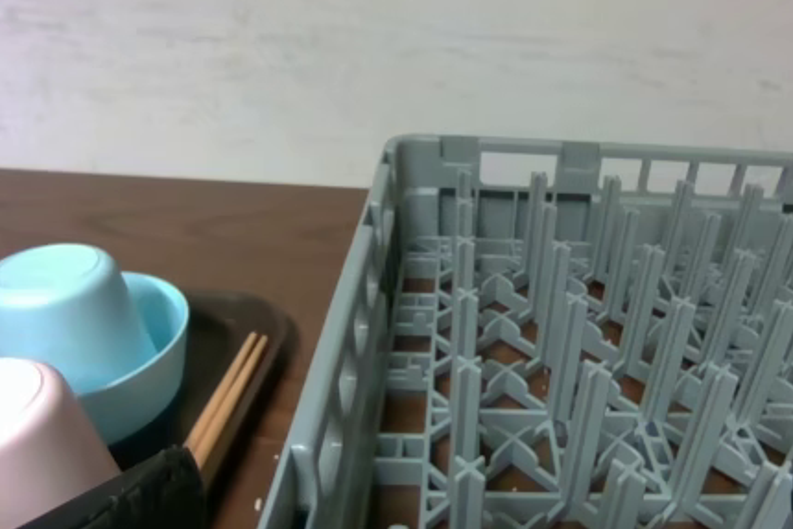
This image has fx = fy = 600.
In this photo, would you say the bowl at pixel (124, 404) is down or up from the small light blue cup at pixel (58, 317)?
down
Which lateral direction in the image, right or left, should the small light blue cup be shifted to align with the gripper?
right
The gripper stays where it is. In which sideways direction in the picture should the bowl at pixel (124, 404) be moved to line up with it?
right
